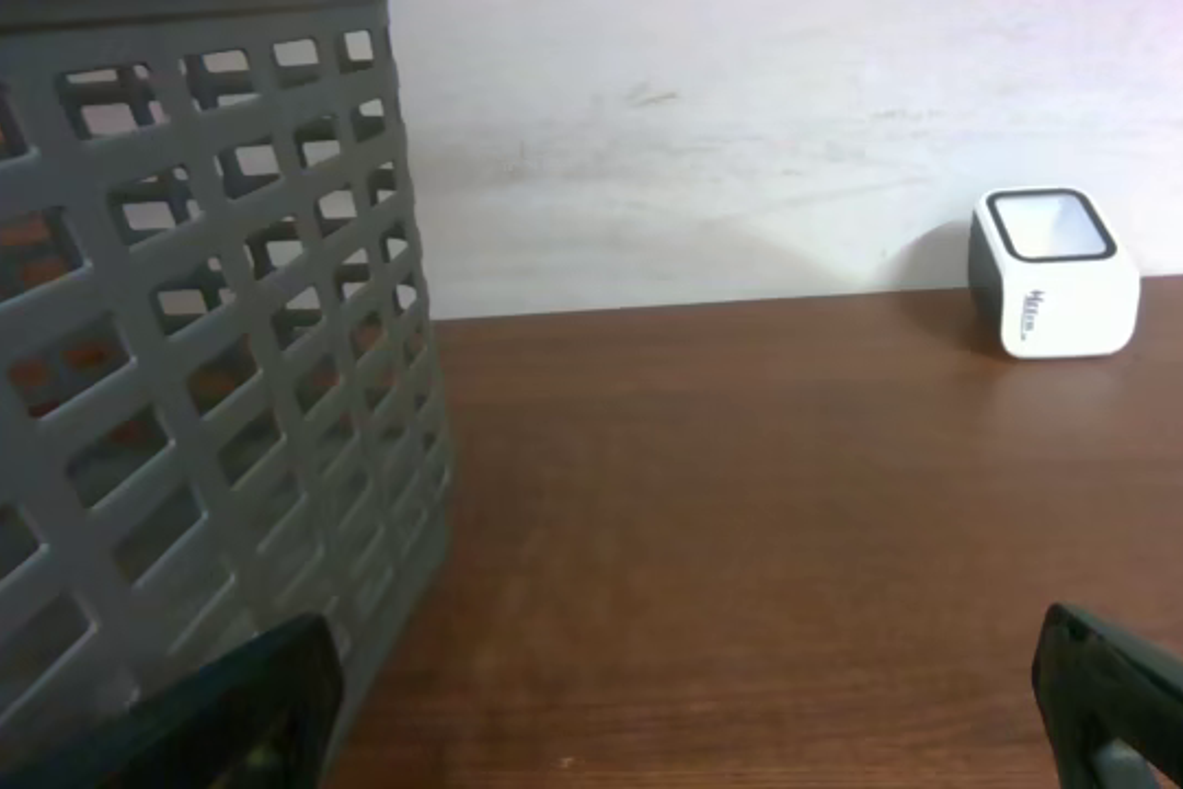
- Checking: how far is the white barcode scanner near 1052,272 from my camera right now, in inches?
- About 18.6 inches.
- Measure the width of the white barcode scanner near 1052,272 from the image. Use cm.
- About 11.4 centimeters.
